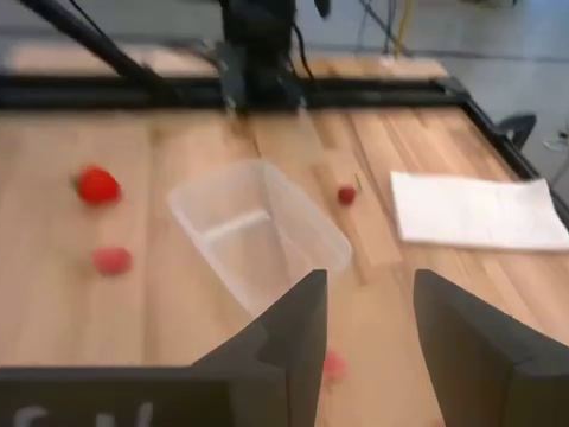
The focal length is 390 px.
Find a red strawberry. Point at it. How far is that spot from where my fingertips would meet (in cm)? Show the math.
Where the fingertips would meet: at (376, 281), depth ≈ 10.9 cm
Red strawberry: at (96, 185), depth ≈ 40.8 cm
Ahead = object depth - fingertip depth = 40.8 - 10.9 = 29.9 cm
Right of the fingertips ≈ -27.0 cm
Down from the fingertips ≈ -5.1 cm
Total distance = √(ahead² + right² + down²) = √(29.9² + (-27.0)² + (-5.1)²) = 40.6 cm
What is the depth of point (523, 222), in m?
0.509
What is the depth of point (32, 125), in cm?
48.8
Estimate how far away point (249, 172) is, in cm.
43.5
